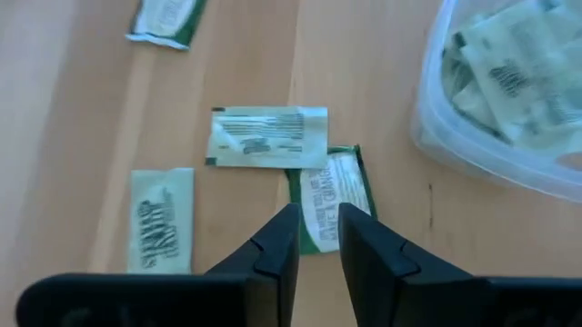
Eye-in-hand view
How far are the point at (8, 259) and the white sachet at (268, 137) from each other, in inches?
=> Roughly 6in.
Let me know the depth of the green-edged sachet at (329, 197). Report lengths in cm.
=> It's about 14cm away.
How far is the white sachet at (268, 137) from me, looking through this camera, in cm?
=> The camera is 15cm from the white sachet at (268, 137).
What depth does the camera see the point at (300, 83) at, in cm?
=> Around 16cm.
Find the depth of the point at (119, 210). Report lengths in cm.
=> The point at (119, 210) sits about 15cm away.
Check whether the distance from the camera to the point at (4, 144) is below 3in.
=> no
